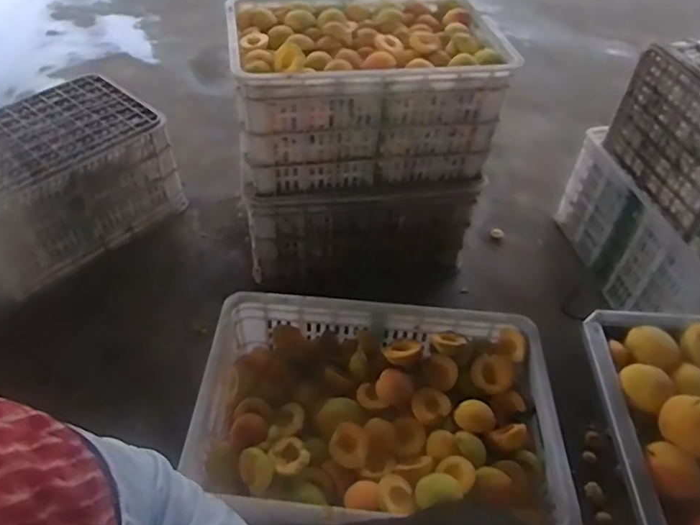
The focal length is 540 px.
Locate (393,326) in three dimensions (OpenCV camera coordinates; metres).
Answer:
(0.078, 0.116, 0.972)

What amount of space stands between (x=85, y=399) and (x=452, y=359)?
30.58 inches

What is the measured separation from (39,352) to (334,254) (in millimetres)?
684

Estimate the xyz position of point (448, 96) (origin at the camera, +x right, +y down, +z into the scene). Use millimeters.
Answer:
(188, -318, 1034)

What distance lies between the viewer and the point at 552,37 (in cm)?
231.3

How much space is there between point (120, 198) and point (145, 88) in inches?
35.00

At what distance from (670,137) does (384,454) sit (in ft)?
2.93

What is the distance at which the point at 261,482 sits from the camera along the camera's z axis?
2.514 ft

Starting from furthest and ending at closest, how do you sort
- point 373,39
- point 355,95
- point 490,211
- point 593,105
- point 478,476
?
point 593,105 → point 490,211 → point 373,39 → point 355,95 → point 478,476

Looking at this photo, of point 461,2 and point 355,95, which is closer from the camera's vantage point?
point 355,95

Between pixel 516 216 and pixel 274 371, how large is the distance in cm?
94.6

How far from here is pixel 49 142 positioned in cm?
125.0

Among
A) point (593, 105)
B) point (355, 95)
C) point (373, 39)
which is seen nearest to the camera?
point (355, 95)

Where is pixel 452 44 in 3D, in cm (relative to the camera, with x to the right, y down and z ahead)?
(20.3, -43.4, 107.5)

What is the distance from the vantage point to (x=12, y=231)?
118.9cm

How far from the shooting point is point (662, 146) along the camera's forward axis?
1.16 meters

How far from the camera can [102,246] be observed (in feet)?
4.54

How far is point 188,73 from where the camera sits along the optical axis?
6.902 feet

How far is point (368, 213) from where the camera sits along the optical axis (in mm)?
1235

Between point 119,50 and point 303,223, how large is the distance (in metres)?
1.57

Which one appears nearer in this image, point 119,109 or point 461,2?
point 461,2

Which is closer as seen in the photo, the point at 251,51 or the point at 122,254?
the point at 251,51

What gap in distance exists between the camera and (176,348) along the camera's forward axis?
1.24m
